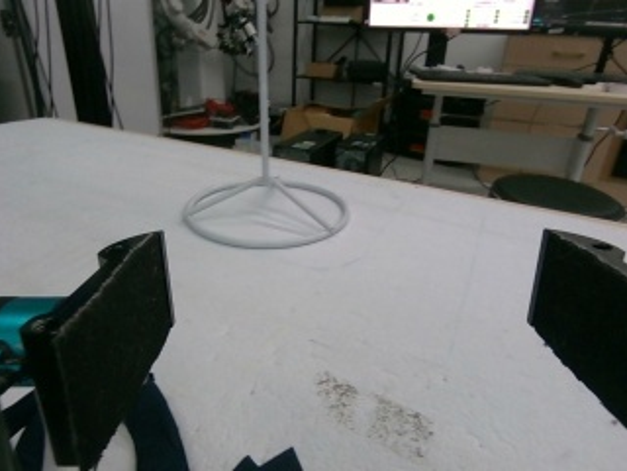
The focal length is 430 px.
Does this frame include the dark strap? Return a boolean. True
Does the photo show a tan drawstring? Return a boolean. False
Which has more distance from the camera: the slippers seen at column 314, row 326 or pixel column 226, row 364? Not found.
